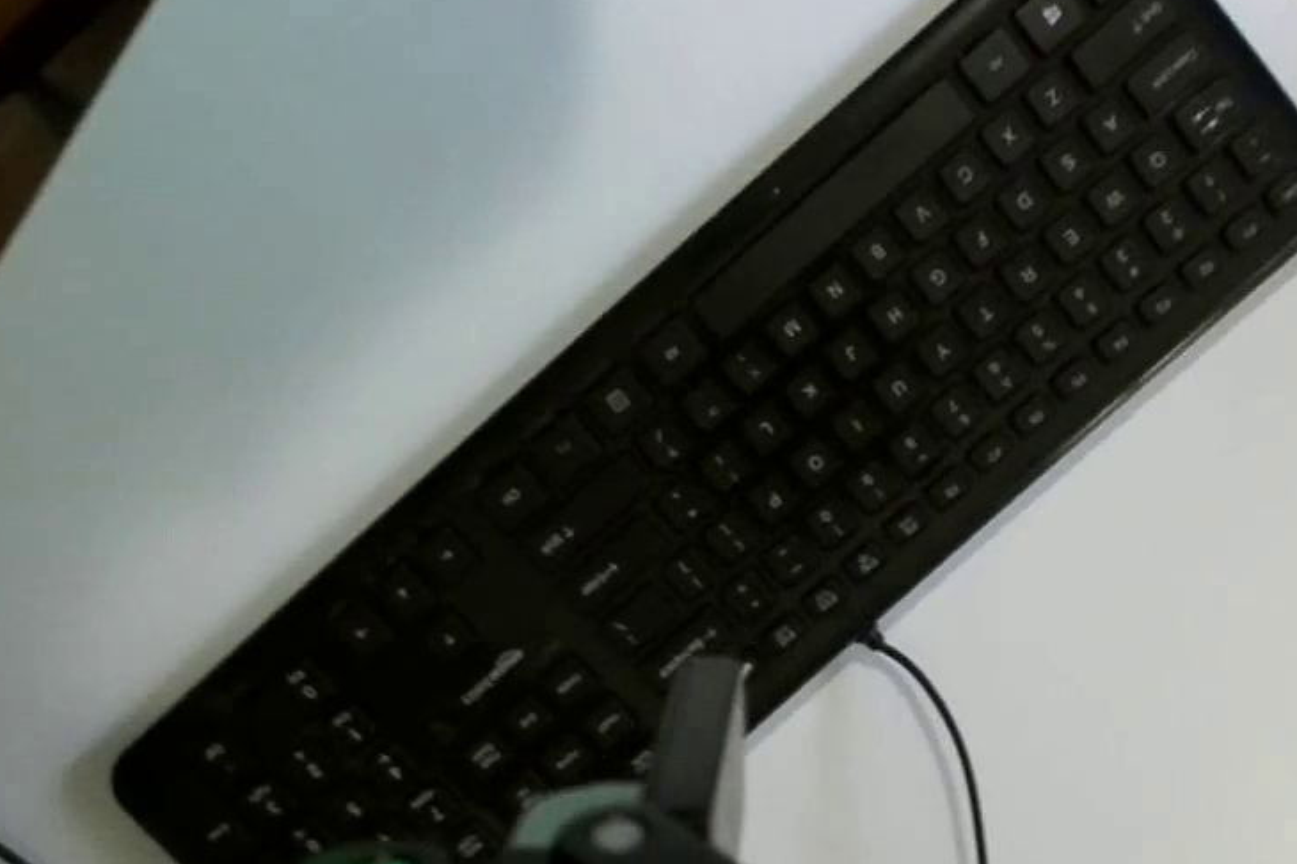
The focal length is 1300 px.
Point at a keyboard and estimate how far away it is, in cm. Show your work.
Location: (1063, 182)
Edge pixels: (597, 320), (867, 628)
Size in the image = sqrt((867 - 597)^2 + (628 - 320)^2) = 410 px
Real size: about 13.8 cm
Distance from the camera = focal length * real size / size in the image = 1300 * 13.8 / 410 = 43.8 cm
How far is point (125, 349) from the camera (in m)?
0.423
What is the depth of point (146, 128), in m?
0.410
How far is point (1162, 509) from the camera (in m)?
0.479
